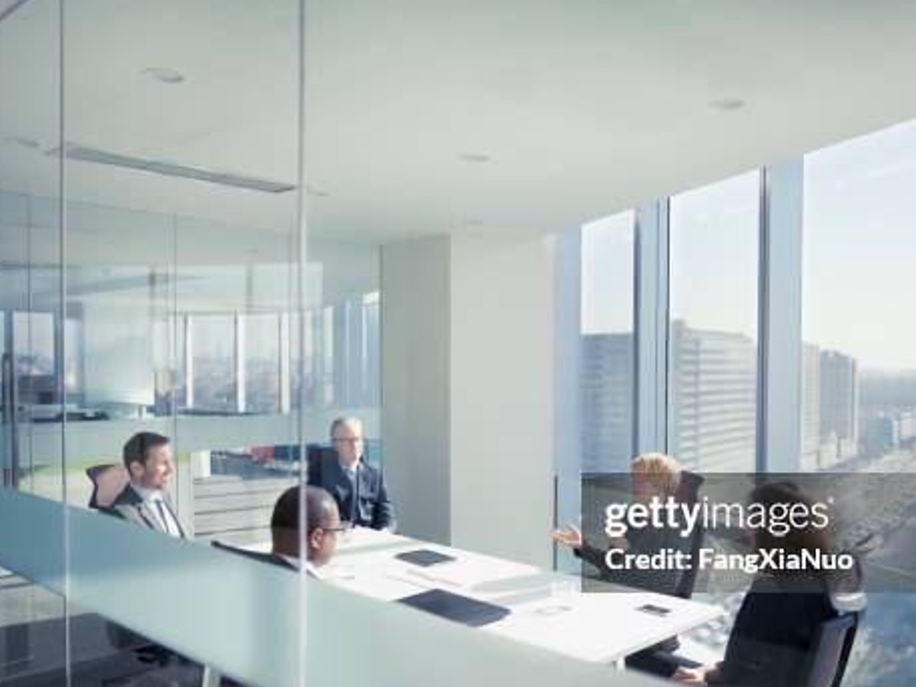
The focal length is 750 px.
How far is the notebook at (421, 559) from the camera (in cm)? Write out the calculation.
Edges: (395, 558), (455, 558)
Physical size: about 25.8 cm
Size in the image = 455 - 395 = 60 px
Depth = focal length * physical size / size in the image = 750 * 25.8 / 60 = 322.5 cm
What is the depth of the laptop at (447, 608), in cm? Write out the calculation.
Edges: (408, 595), (500, 621)
Physical size: about 28.5 cm
Size in the image = sqrt((500 - 408)^2 + (621 - 595)^2) = 96 px
Depth = focal length * physical size / size in the image = 750 * 28.5 / 96 = 222.7 cm
